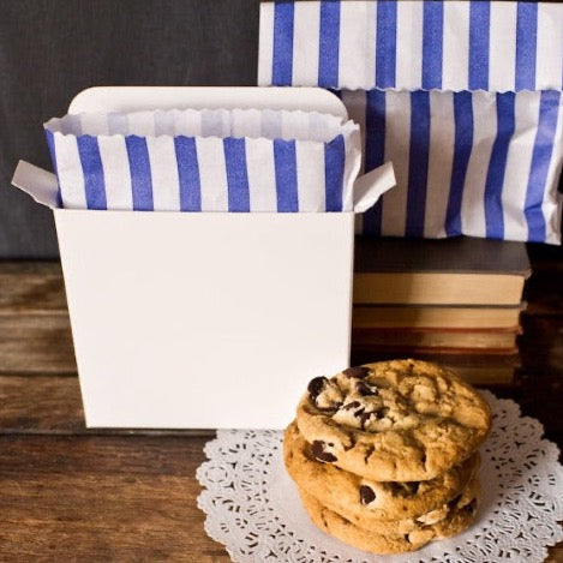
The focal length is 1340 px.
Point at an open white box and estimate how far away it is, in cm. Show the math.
Location: (204, 294)
Edges: (197, 426), (211, 88)
Size in pixels = √((211 − 197)² + (426 − 88)²) = 338 px
Actual size ≈ 14.3 cm
Depth = focal length × actual size ÷ size in pixels = 1340 × 14.3 ÷ 338 = 56.7 cm
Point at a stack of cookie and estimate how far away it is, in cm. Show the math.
Location: (388, 454)
Edges: (289, 471), (486, 435)
Size in pixels = √((486 − 289)² + (471 − 435)²) = 200 px
Actual size ≈ 7.8 cm
Depth = focal length × actual size ÷ size in pixels = 1340 × 7.8 ÷ 200 = 52.3 cm
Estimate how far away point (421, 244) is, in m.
0.645
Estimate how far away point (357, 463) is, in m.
0.507
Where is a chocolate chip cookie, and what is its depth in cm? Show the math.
Location: (393, 420)
Edges: (297, 418), (489, 423)
Size in pixels = √((489 − 297)² + (423 − 418)²) = 192 px
Actual size ≈ 7.5 cm
Depth = focal length × actual size ÷ size in pixels = 1340 × 7.5 ÷ 192 = 52.3 cm
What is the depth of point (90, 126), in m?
0.566
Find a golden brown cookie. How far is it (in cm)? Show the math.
Location: (365, 490)
Edges: (288, 471), (454, 497)
Size in pixels = √((454 − 288)² + (497 − 471)²) = 168 px
Actual size ≈ 6.4 cm
Depth = focal length × actual size ÷ size in pixels = 1340 × 6.4 ÷ 168 = 51.0 cm
